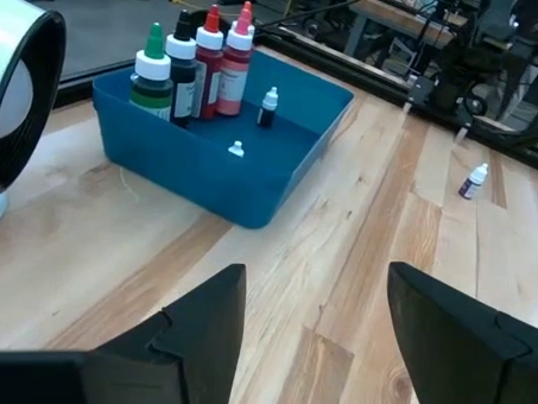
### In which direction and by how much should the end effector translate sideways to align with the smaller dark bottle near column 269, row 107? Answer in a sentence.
The left/right displacement of the smaller dark bottle near column 269, row 107 relative to the tool tip is 3.2 cm to the left.

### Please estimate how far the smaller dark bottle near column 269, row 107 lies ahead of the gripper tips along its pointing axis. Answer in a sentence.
The approach-axis offset between the TCP and the smaller dark bottle near column 269, row 107 is 39.2 cm.

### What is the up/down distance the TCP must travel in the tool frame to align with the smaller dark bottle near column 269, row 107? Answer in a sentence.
Measured in the wrist cam image, the smaller dark bottle near column 269, row 107's vertical distance from the end effector's aim line is 1.9 cm up.

